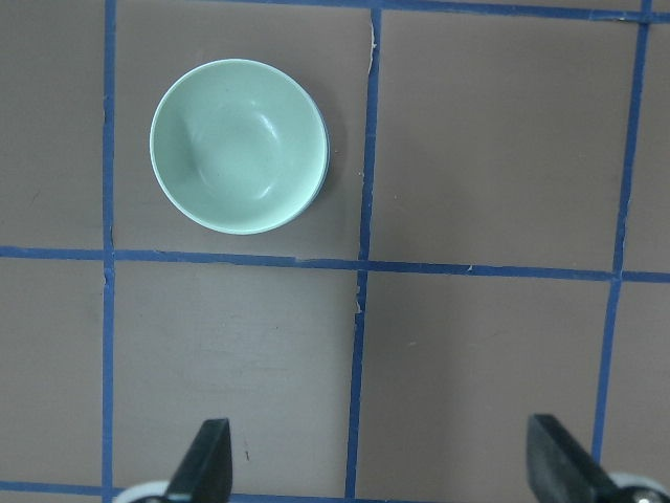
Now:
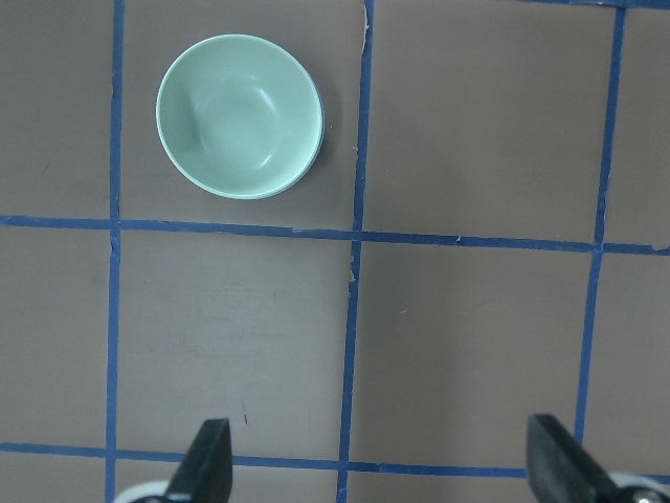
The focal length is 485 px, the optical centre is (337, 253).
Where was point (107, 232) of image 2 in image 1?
[100, 263]
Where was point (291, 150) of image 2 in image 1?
[294, 178]
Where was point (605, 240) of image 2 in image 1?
[624, 268]
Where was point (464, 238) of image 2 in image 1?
[476, 267]
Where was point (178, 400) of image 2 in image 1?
[177, 437]
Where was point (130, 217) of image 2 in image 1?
[124, 247]
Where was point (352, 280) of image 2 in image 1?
[358, 311]
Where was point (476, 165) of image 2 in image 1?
[489, 190]
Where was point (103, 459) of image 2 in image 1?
[99, 497]
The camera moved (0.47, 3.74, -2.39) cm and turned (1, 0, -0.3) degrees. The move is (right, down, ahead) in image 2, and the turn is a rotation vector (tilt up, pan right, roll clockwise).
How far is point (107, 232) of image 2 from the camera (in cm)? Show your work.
Match in image 1: (100, 263)
Lens distortion: small
Corrected for the turn = (100, 263) rotated by (-1, 0, 0.3) degrees = (100, 270)
Disparity in y = 270 − 232 = 38 px
Pixels from centre = 270 − 253 = 17 px
Depth = (focal length × move down − pixels from centre × move ahead) ÷ disparity = (485 × 3.74 − 17 × (-2.39)) ÷ 38 = (1813.9 − (-40.63)) ÷ 38 = 1854.53 ÷ 38 = 48.8 cm
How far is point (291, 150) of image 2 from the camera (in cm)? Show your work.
Match in image 1: (294, 178)
Lens distortion: small
Corrected for the turn = (294, 178) rotated by (-1, 0, 0.3) degrees = (294, 186)
Disparity in y = 186 − 150 = 36 px
Pixels from centre = 186 − 253 = -67 px
Depth = (focal length × move down − pixels from centre × move ahead) ÷ disparity = (485 × 3.74 − (-67) × (-2.39)) ÷ 36 = (1813.9 − 160.13) ÷ 36 = 1653.77 ÷ 36 = 45.9 cm
